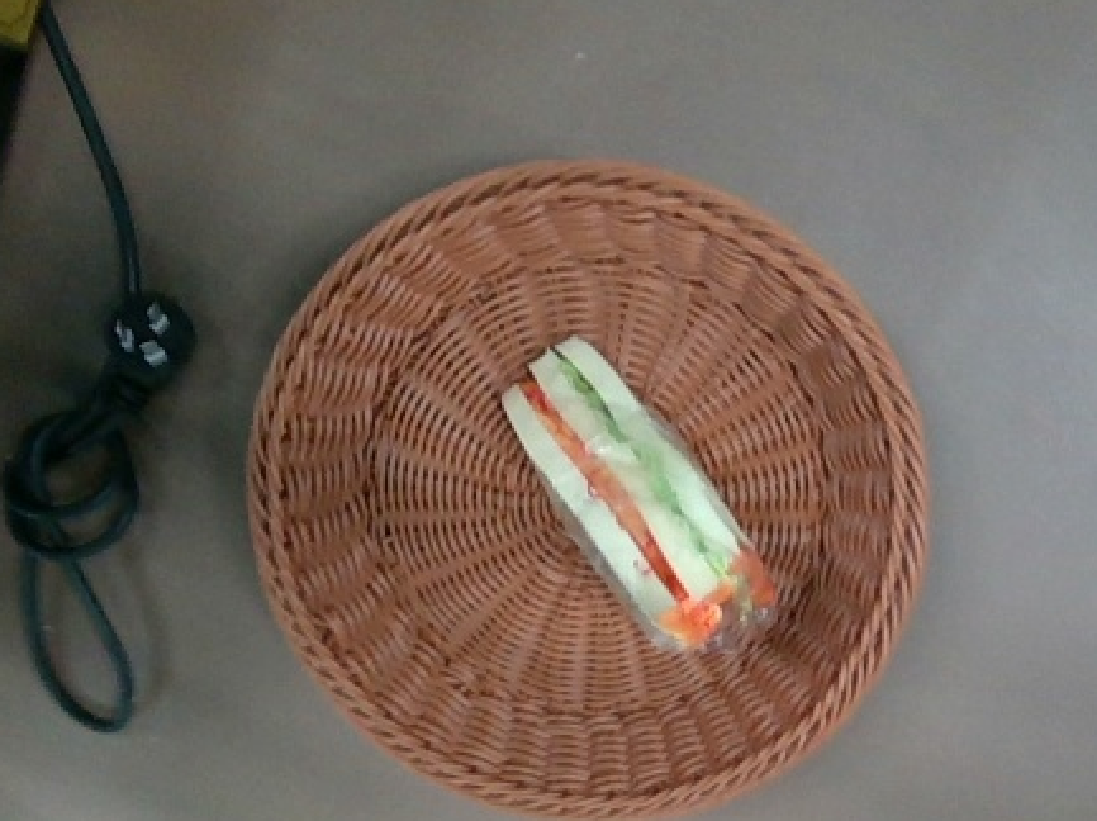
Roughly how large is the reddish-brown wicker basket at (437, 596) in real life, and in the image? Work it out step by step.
True size ≈ 29.0 cm
Edge pixels: (252, 491), (925, 491)
Size in pixels = 925 - 252 = 673 px
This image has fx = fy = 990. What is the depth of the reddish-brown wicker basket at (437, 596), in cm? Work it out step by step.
Distance from the camera = focal length * true size / size in pixels = 990 * 29.0 / 673 = 42.7 cm
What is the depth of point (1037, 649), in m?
0.491
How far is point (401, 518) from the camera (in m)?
0.458
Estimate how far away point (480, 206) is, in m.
0.395
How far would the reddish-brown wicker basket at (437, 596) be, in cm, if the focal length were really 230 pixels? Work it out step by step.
Distance from the camera = focal length * true size / size in pixels = 230 * 29.0 / 673 = 9.9 cm
